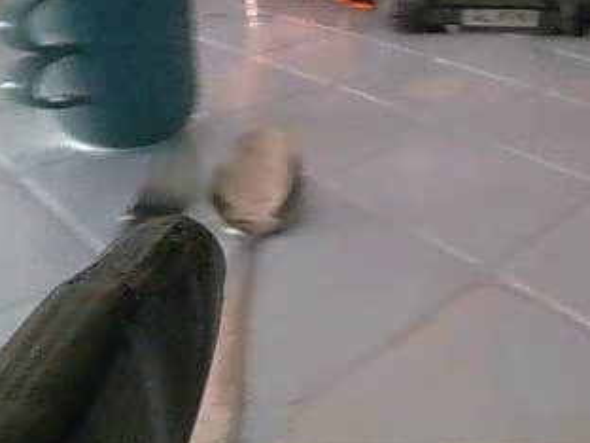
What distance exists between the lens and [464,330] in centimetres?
25.3

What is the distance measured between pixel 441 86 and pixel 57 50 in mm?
259

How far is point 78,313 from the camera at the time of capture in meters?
0.08

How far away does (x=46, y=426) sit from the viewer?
0.212ft

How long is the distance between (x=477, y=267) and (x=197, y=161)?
6.26 inches

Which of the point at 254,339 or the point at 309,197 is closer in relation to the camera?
the point at 254,339

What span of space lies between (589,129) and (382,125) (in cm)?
12.5

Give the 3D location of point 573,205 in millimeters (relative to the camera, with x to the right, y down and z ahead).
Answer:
(130, -7, 344)

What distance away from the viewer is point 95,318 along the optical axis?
0.08 metres

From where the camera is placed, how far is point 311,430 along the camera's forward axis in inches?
8.25

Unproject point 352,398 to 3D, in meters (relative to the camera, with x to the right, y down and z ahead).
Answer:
(0.017, 0.051, 0.222)

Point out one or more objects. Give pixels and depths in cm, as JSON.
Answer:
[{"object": "mug", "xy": [104, 38], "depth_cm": 37.9}]

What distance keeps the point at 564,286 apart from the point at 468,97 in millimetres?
246

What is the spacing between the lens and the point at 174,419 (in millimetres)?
88

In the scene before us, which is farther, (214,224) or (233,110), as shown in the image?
(233,110)

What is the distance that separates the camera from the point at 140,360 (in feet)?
0.26

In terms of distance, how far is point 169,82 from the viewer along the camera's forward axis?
403mm

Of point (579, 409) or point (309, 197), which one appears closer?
point (579, 409)
